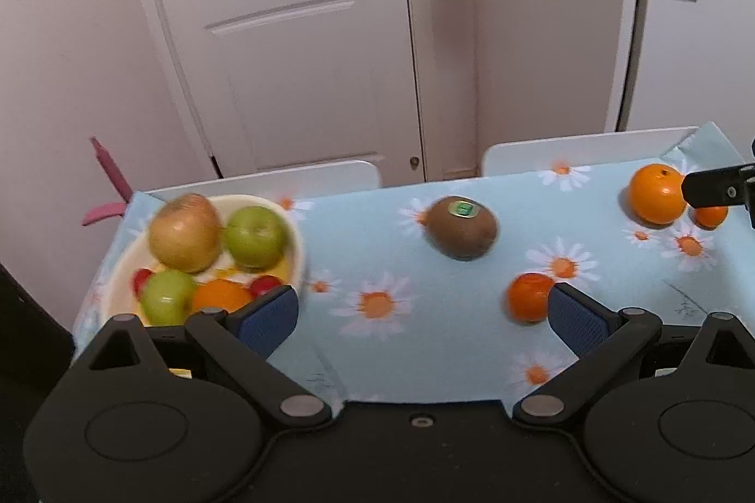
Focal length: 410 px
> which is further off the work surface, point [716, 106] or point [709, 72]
point [709, 72]
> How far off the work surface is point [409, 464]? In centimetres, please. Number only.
20.3
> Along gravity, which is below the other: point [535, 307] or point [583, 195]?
point [583, 195]
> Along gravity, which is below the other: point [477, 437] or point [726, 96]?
point [726, 96]
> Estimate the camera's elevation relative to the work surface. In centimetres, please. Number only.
26.4
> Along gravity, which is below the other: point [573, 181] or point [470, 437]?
point [573, 181]
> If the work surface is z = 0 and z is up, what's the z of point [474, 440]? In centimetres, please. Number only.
20.0
